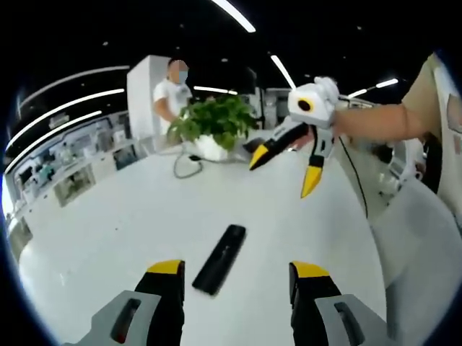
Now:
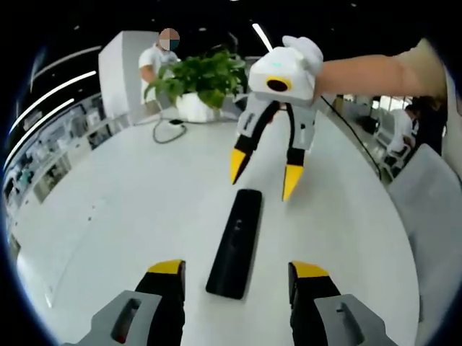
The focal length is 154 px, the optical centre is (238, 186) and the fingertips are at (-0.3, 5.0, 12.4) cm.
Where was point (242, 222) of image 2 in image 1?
[229, 246]
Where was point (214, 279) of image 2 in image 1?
[200, 278]
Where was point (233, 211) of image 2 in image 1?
[223, 238]
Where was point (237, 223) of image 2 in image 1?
[225, 247]
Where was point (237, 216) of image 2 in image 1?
[227, 244]
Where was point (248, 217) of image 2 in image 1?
[233, 244]
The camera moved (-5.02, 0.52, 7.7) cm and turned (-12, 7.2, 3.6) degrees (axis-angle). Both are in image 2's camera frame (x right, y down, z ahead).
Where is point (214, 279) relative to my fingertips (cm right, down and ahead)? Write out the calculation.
In image 1: (200, 278)
Lens distortion: too large to triangulate
Depth ~ 13.1 cm
Right of the camera ~ -2.4 cm
Down from the camera ~ 9.2 cm
From the fingertips = (right, down, depth) - fingertips = (-2.4, 9.2, 13.1) - (-0.3, 5.0, 12.4) = (-2.1, 4.2, 0.7) cm
Would closing now pinch that exact spot? no
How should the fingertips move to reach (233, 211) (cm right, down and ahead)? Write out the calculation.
In image 1: (223, 238)
Lens distortion: small
With the camera's turn undone = (223, 238) rotated by (12, -7.2, -3.6) degrees = (206, 206)
Parallax in x = 206 - 233 = -27 px
Pixels from centre = 206 - 238 = -32 px
Depth = (focal length * move right - pixels from centre * move ahead) / parallax = (154 * (-5.02) - (-32) * 7.7) / (-27) = (-773.08 - (-246.4)) / (-27) = -526.68 / (-27) = 19.5 cm
Right of the camera = (x - centre x) * depth / focal length = (233 - 238) * 19.5 / 154 = -0.6 cm
Down from the camera = (y - centre y) * depth / focal length = (211 - 186) * 19.5 / 154 = 3.2 cm
From the fingertips = (right, down, depth) - fingertips = (-0.6, 3.2, 19.5) - (-0.3, 5.0, 12.4) = (-0.3, -1.8, 7.1) cm
Would closing now pinch that exact spot? no
